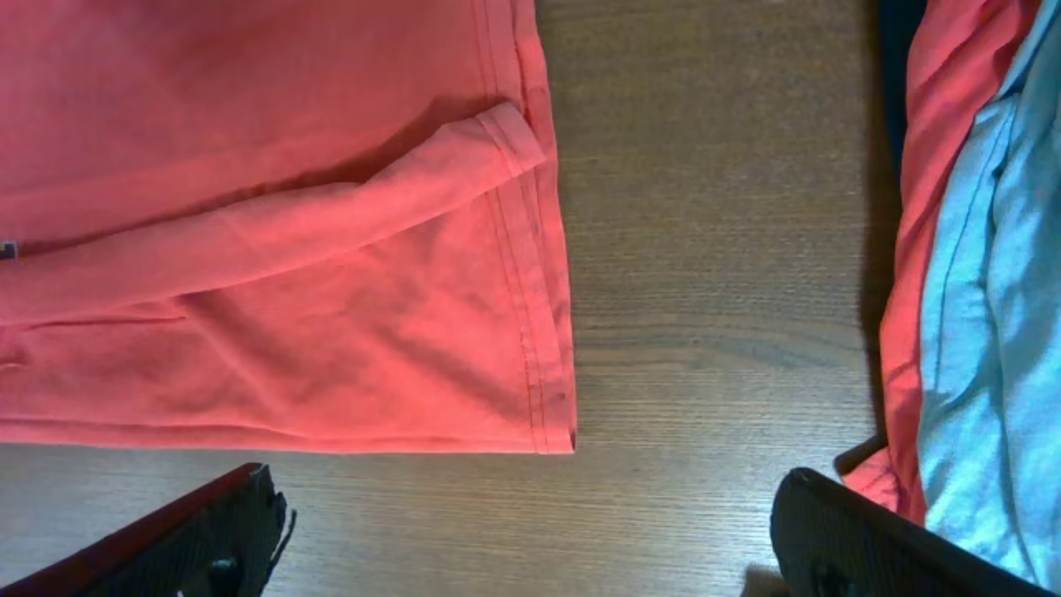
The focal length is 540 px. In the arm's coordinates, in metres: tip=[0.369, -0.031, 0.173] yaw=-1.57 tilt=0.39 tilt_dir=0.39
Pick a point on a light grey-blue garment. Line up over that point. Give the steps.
Light grey-blue garment: at (988, 433)
Spot straight below the gripper: (582, 340)
Offset right in the picture ≈ 0.169 m
Offset up in the picture ≈ -0.029 m
Picture right, in the arm's axes = (cos(yaw), sin(yaw)) = (cos(-1.57), sin(-1.57)) = (0.001, -1.000)
Picture up, in the arm's axes = (-sin(yaw), cos(yaw)) = (1.000, 0.001)
Move = offset right × picture right + offset up × picture up = 0.169 × (0.001, -1.000) + (-0.029) × (1.000, 0.001) = (-0.029, -0.169) m
Target = tip + move = (0.369, -0.031) + (-0.029, -0.169) = (0.340, -0.200) m
Length of the move = √((-0.029)² + (-0.169)²) = 0.171 m
Lined up before moving (within 0.02 m)? 0.171 ≥ 0.02, so no
